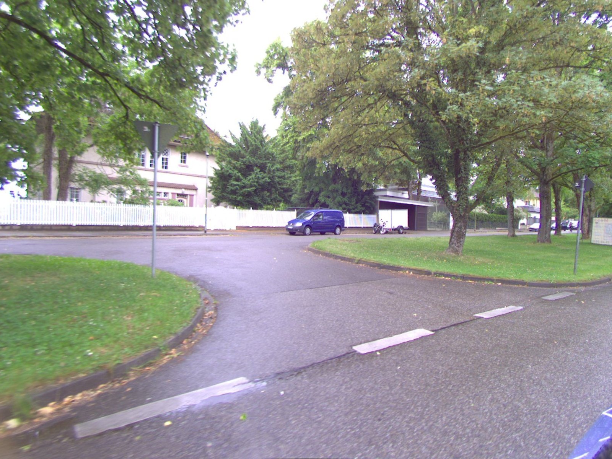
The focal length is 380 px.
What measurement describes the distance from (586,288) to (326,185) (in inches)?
1099

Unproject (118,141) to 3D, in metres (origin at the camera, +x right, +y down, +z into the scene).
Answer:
(-4.39, -1.98, 8.93)

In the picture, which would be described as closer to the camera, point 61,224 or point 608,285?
point 608,285

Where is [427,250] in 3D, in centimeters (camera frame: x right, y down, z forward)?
(479, 80, 1495)

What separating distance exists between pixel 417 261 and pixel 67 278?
925 cm

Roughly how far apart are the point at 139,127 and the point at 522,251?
17.4 meters

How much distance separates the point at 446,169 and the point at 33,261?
13.1 m

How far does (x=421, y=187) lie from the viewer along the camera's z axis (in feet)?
162

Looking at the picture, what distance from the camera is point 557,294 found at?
8.55 metres

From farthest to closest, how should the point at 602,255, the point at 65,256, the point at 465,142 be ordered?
the point at 602,255
the point at 465,142
the point at 65,256

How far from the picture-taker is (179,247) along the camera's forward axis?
13170 millimetres

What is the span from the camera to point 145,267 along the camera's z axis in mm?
8592

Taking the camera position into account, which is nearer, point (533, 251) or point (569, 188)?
point (533, 251)

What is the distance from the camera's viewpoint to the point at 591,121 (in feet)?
34.1

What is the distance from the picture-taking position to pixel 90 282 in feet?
22.2

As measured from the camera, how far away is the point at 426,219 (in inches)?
1792

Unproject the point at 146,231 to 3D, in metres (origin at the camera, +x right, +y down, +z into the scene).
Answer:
(-8.85, 0.13, 21.20)

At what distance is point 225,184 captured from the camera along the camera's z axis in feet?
95.1

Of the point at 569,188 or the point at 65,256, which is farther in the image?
the point at 569,188

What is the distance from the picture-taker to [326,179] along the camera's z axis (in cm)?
3625

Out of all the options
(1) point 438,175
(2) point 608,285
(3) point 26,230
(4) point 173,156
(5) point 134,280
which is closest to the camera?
(5) point 134,280

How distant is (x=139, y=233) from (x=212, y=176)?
11.8m

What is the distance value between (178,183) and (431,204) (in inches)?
1160
